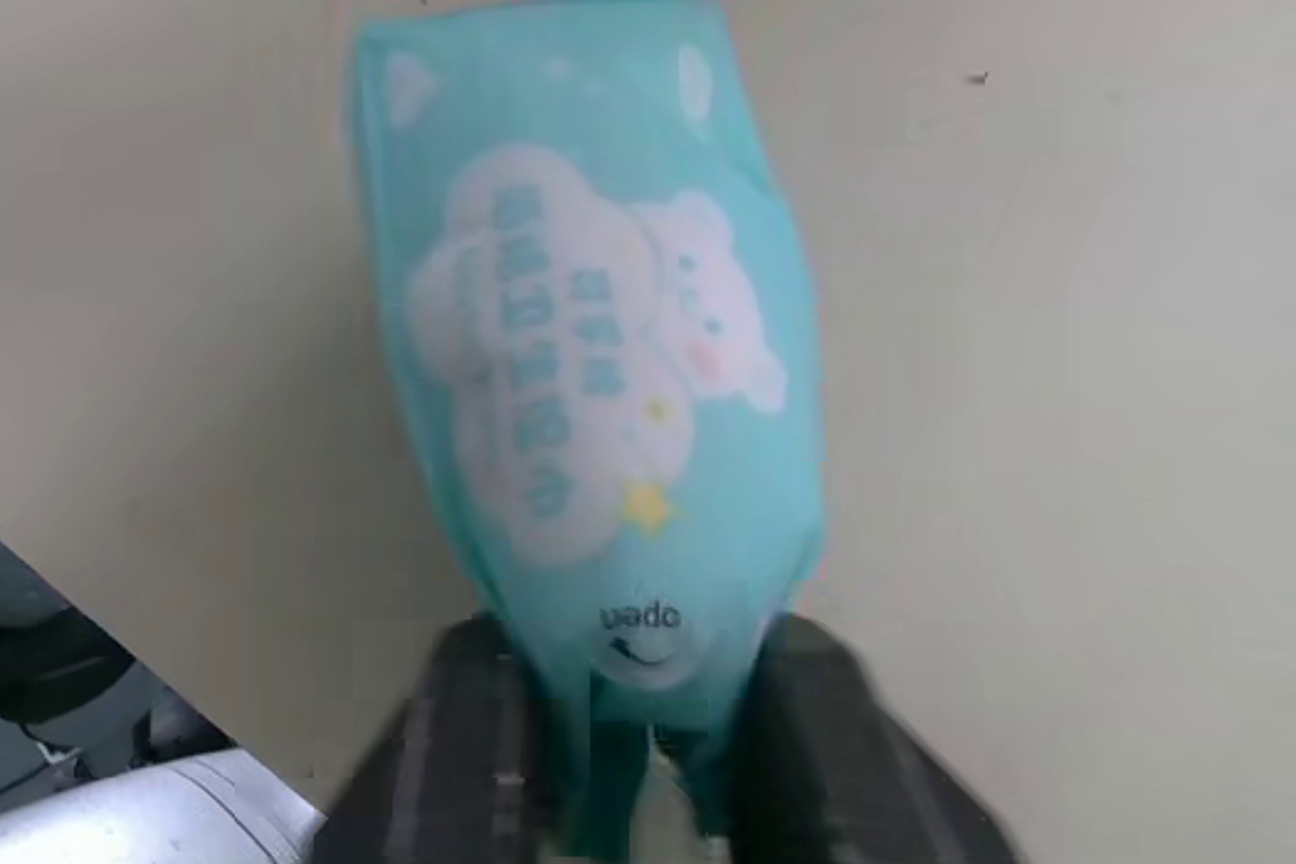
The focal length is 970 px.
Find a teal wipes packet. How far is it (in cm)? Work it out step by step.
Position in the image: (583, 356)
Edges: (417, 456), (818, 396)
Span in the image = sqrt((818 - 417)**2 + (456 - 396)**2) = 405 px
True span ~ 3.6 cm
Distance = focal length * true span / span in the image = 970 * 3.6 / 405 = 8.6 cm
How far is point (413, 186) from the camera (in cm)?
8.8
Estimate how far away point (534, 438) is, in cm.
7.8
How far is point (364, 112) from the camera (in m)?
0.093
